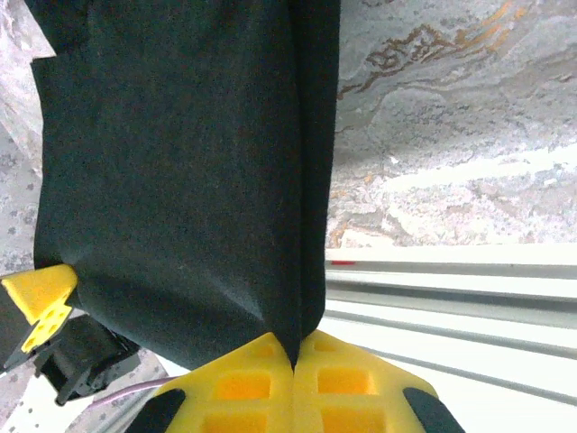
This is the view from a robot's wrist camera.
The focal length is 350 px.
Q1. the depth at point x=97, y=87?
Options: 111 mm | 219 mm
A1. 219 mm

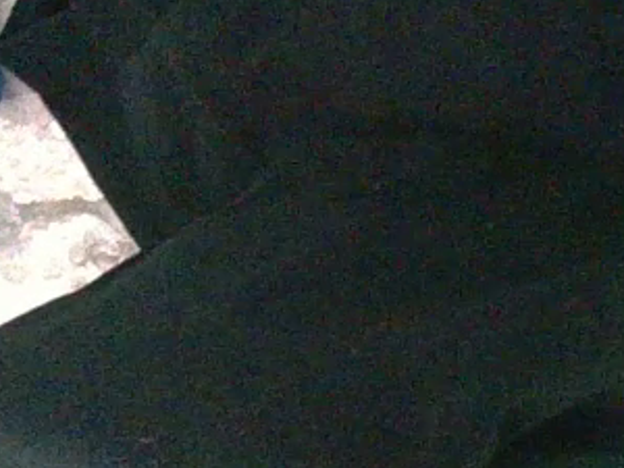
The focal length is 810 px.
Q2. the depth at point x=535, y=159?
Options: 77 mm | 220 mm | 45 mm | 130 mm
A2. 220 mm

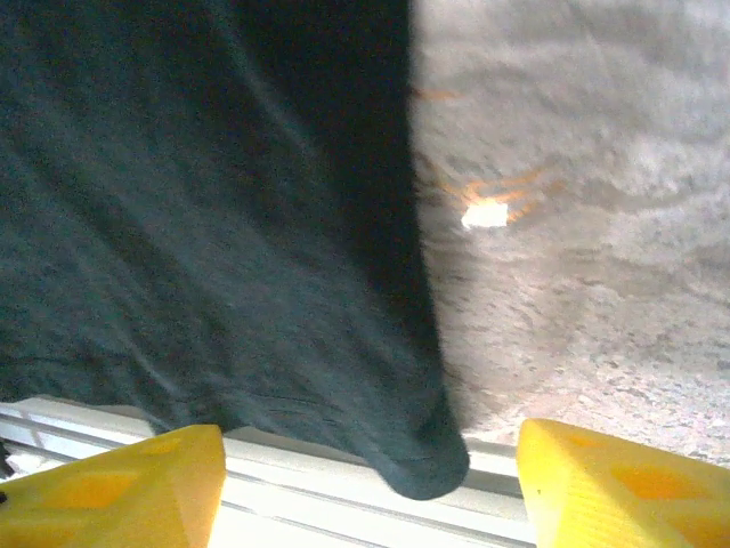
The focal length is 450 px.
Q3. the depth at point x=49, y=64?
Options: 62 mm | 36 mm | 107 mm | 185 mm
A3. 107 mm

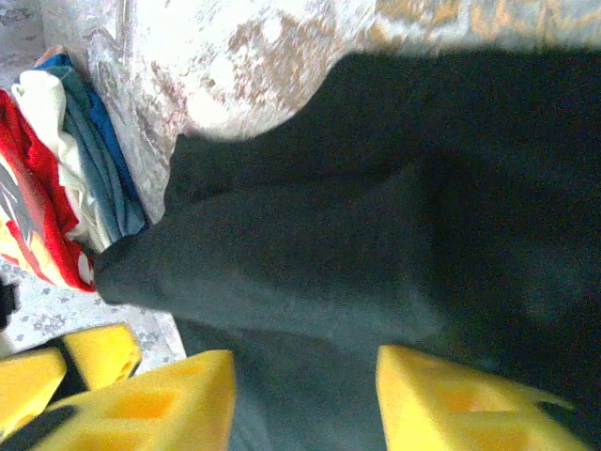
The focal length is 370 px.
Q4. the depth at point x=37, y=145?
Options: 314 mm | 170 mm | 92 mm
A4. 314 mm

